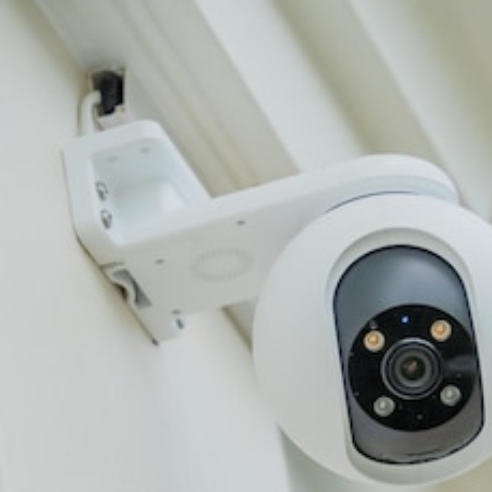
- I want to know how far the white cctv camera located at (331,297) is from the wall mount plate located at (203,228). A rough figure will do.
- 10 centimeters
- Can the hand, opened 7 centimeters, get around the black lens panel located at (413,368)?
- Yep
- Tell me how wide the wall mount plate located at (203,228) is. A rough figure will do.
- 7 centimeters
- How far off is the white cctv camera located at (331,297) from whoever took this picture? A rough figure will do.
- 119 centimeters
